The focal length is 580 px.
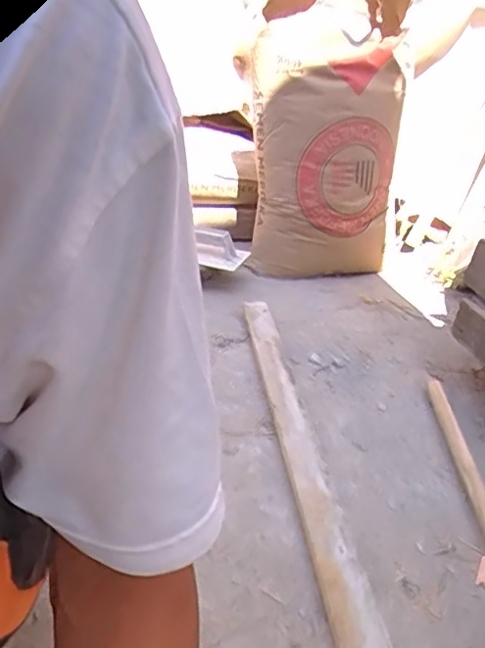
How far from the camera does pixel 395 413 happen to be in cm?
86.9

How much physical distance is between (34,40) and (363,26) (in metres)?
1.056

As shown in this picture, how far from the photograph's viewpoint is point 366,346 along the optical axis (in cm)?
101.5

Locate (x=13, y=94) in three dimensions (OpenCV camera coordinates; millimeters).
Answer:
(-64, -64, 161)

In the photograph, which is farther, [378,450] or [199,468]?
[378,450]

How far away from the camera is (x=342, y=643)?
0.554 metres

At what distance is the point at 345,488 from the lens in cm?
73.2

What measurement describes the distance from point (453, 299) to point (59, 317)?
1.134 m

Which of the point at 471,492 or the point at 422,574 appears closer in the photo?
the point at 422,574

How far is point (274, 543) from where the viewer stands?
666mm

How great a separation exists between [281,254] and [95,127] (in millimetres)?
1034

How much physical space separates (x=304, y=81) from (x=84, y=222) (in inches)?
36.83

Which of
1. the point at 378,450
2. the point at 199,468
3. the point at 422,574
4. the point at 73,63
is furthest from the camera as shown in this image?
the point at 378,450

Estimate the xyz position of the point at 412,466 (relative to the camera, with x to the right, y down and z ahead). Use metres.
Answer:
(0.231, 0.192, 0.780)

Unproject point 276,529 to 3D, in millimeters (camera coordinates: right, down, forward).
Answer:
(40, 239, 677)

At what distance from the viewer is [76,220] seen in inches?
7.35

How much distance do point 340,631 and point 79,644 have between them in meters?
0.318

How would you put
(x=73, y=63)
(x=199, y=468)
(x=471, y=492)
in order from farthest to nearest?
(x=471, y=492), (x=199, y=468), (x=73, y=63)

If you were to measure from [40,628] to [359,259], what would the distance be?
0.908m

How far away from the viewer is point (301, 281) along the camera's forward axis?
1213 millimetres

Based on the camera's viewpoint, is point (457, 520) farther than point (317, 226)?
No

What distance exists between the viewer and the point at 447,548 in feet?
2.170

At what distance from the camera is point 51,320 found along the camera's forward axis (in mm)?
197
